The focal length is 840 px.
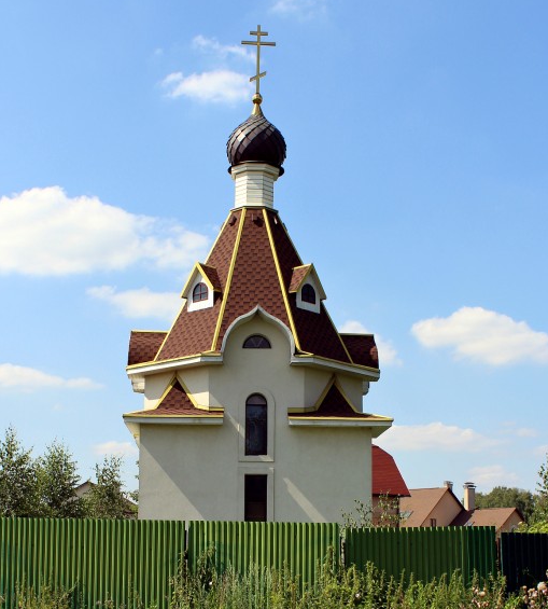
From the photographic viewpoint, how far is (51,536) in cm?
1206

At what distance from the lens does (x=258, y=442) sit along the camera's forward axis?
1947 centimetres

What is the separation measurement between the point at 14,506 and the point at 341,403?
14583mm

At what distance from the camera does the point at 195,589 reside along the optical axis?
37.9 feet

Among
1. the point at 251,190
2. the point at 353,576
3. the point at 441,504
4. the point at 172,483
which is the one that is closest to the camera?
the point at 353,576

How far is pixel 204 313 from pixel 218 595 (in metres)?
10.2

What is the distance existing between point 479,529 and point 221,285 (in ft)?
33.4

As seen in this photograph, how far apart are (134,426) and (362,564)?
8.94 metres

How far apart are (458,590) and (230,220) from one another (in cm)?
1348

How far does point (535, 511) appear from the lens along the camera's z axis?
114 feet

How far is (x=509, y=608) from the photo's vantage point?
10.1 metres

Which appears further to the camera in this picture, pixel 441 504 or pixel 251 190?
pixel 441 504

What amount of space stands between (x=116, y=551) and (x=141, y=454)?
276 inches

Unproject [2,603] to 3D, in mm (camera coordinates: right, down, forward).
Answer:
(-3830, 4206, 11879)

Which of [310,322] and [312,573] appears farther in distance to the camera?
[310,322]

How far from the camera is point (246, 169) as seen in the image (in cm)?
2307

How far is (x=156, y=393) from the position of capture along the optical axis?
21.0m

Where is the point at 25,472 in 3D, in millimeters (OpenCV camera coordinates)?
(-8935, 6029, 30130)

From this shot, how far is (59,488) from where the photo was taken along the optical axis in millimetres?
32211

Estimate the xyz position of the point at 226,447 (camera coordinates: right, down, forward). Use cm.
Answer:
(-108, 326, 1922)

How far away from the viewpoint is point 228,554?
1171 cm

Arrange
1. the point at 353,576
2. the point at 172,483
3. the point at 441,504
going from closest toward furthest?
1. the point at 353,576
2. the point at 172,483
3. the point at 441,504

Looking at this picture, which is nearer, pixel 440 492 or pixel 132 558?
pixel 132 558
